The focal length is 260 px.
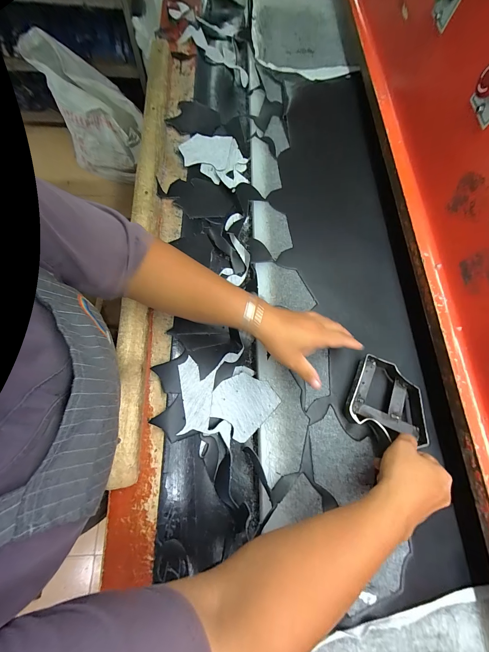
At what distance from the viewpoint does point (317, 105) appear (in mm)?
638

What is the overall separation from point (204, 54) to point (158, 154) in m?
0.34

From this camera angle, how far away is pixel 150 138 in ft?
1.68

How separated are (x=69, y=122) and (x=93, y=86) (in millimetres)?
202

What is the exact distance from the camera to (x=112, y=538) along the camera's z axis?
354mm

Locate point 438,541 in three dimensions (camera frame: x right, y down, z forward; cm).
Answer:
(27.8, 30.8, 37.1)

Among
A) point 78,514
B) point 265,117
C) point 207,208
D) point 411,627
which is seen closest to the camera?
point 78,514

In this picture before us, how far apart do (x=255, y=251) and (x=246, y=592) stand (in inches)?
18.70

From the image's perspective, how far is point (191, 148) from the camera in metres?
0.56

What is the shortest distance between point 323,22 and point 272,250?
0.70m

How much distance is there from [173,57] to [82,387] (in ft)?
2.62

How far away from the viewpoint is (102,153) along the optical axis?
1.31 metres

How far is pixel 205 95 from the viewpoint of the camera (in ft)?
2.06

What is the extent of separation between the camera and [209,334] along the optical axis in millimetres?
462

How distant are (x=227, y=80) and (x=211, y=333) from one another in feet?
2.15

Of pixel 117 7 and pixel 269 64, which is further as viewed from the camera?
pixel 117 7

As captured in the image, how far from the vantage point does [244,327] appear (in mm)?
345

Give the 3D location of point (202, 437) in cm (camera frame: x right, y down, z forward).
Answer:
(-6.7, 17.8, 41.2)

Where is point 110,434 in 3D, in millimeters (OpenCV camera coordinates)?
(-131, 106, 254)

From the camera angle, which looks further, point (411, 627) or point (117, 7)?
point (117, 7)

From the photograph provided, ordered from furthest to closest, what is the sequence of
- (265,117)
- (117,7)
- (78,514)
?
1. (117,7)
2. (265,117)
3. (78,514)

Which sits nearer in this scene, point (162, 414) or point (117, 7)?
point (162, 414)

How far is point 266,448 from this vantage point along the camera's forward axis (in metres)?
0.39
